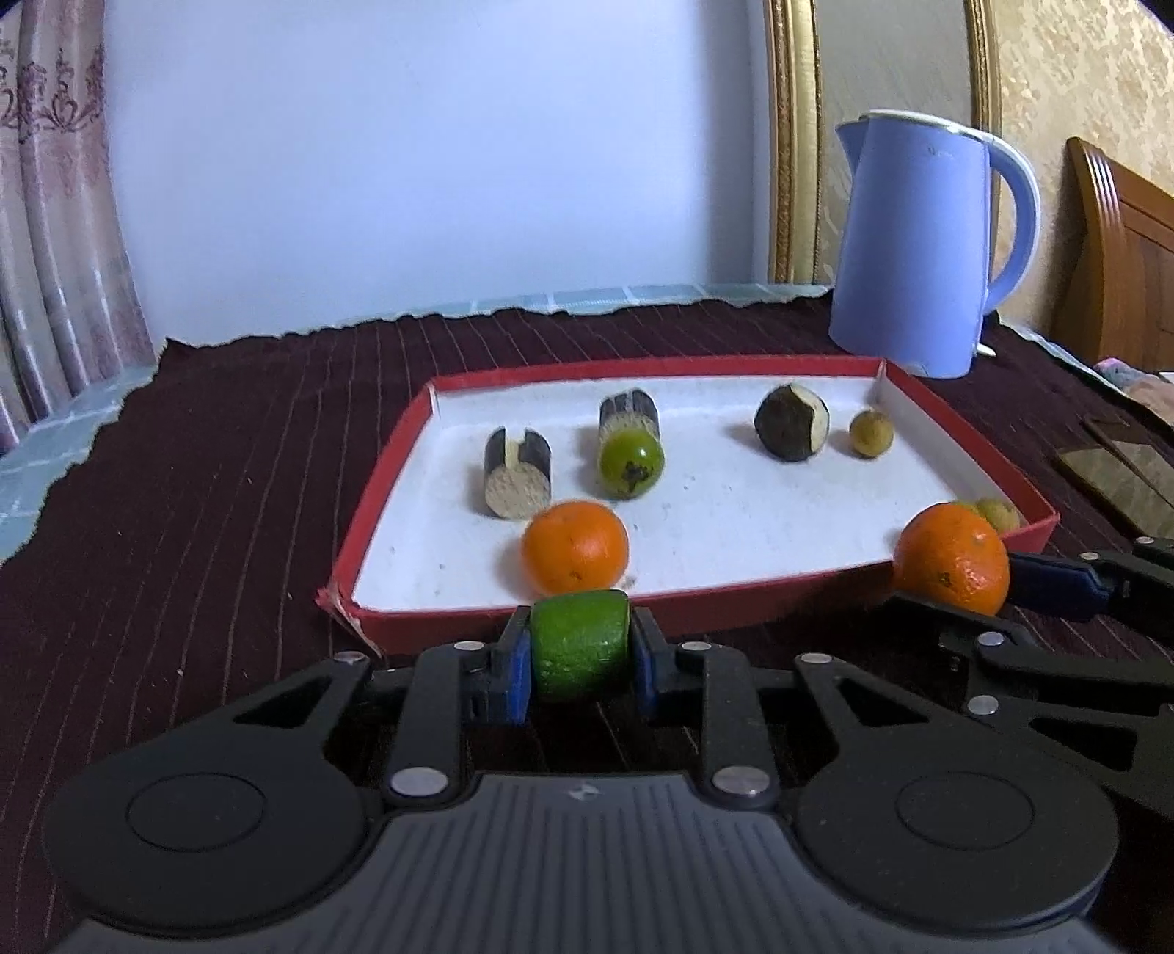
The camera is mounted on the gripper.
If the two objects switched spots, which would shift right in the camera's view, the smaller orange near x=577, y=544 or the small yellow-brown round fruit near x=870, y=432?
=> the smaller orange
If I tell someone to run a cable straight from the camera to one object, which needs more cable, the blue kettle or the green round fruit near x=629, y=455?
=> the blue kettle
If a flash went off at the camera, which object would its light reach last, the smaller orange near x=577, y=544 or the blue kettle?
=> the blue kettle
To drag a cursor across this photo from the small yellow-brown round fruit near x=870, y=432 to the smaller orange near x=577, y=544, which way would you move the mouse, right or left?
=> left
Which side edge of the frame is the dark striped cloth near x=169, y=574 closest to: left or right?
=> left
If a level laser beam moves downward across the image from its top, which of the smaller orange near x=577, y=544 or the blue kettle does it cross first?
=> the blue kettle
